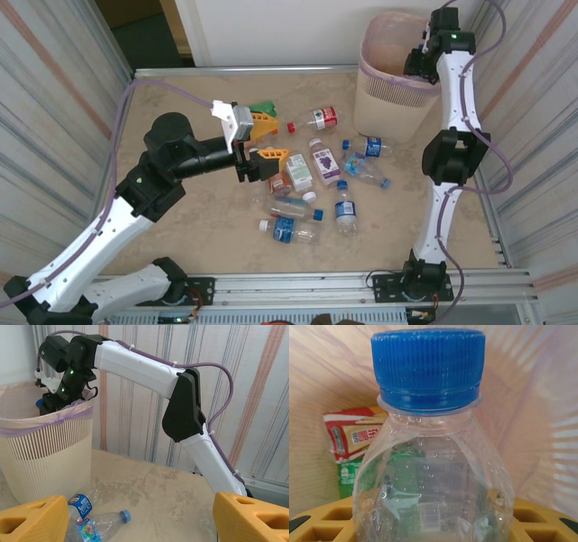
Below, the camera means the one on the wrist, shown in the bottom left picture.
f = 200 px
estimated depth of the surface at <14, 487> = 50.5 cm
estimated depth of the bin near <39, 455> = 43.6 cm
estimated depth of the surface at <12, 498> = 58.3 cm
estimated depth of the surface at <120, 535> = 52.0 cm
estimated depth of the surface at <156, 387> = 39.7 cm
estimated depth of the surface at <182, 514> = 59.8 cm
